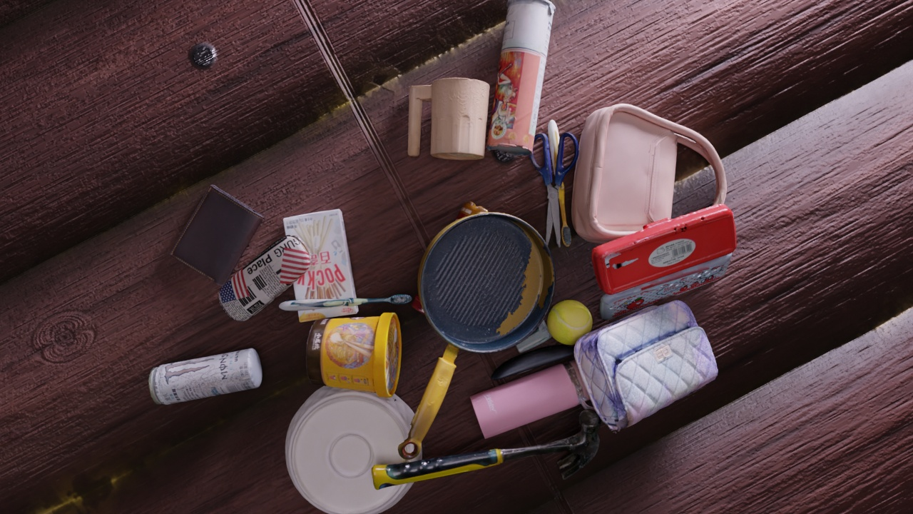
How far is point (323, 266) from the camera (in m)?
0.953
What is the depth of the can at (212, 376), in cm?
94.6
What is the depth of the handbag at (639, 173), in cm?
95.9
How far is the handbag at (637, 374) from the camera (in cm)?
91.6
